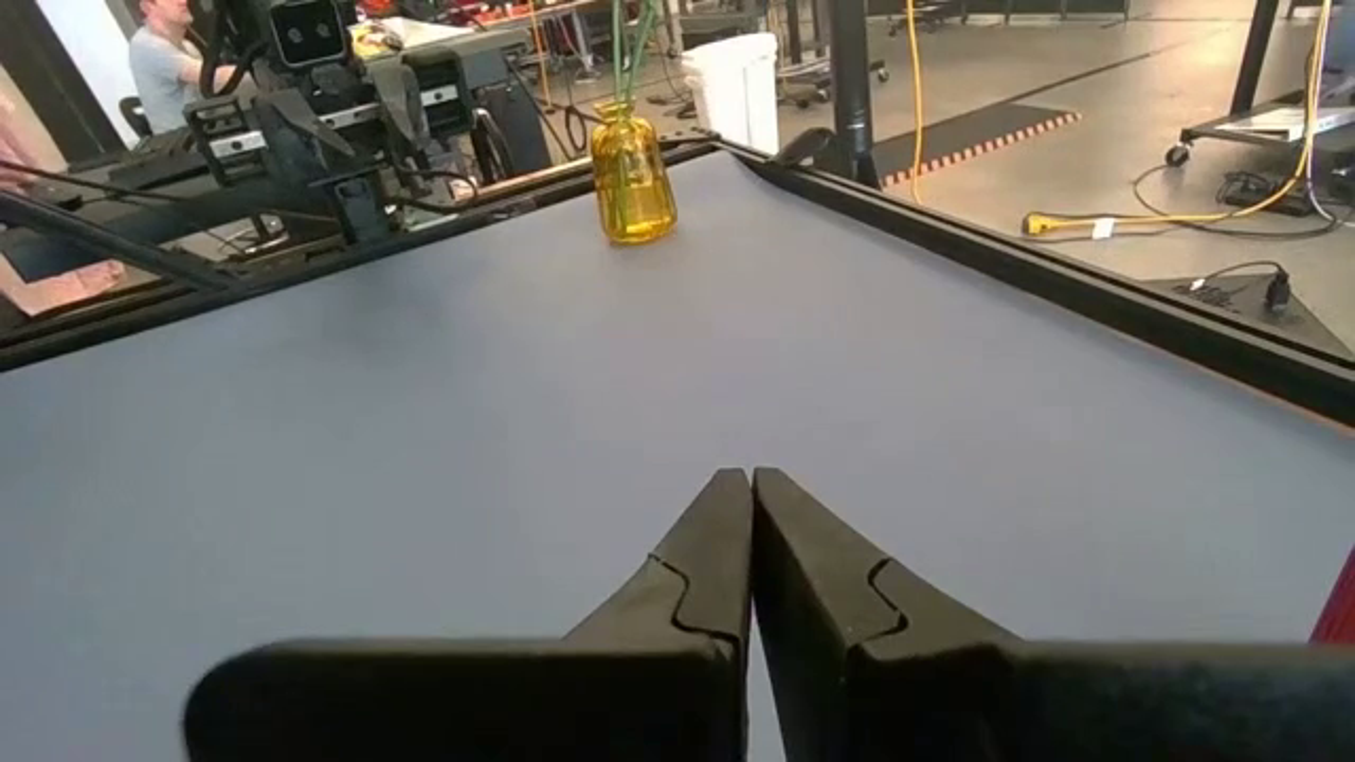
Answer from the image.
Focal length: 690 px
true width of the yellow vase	0.058 m
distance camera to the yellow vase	0.575 m
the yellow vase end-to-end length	0.111 m
